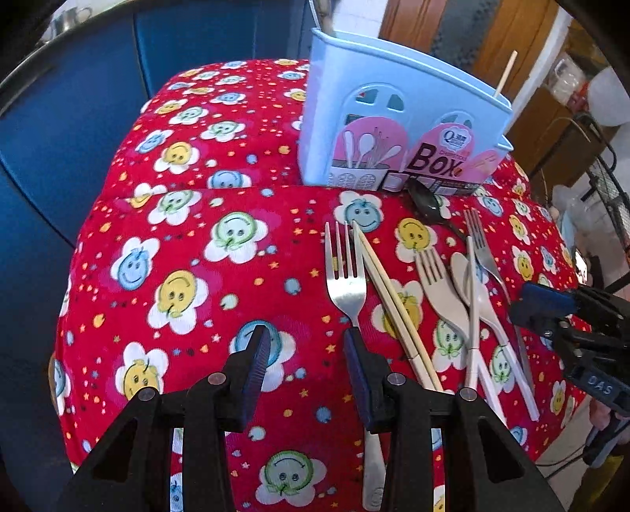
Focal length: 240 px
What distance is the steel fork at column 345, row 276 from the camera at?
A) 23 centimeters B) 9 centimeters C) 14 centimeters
C)
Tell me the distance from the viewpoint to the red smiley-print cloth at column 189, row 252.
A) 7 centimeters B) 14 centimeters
B)
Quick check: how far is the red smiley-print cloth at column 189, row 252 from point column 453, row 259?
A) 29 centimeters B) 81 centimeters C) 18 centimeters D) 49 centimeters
C)
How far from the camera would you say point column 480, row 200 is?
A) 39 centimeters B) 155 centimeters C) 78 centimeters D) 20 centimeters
D)
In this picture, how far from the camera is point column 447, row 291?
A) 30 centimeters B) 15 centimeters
B)
